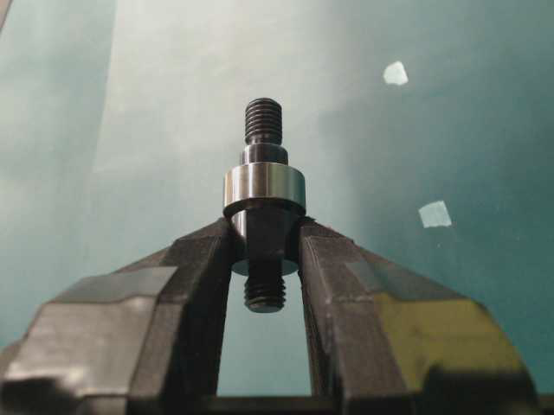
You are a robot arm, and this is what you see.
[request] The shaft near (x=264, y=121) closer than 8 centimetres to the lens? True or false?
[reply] false
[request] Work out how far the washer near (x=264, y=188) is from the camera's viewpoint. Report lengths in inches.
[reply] approx. 6.0 inches
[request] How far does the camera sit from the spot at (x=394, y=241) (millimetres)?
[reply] approx. 208 millimetres
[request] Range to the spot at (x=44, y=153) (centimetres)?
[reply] approx. 33.9 centimetres
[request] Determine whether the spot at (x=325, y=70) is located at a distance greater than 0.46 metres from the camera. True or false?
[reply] false
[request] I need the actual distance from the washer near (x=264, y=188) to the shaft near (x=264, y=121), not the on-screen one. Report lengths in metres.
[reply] approx. 0.024 metres
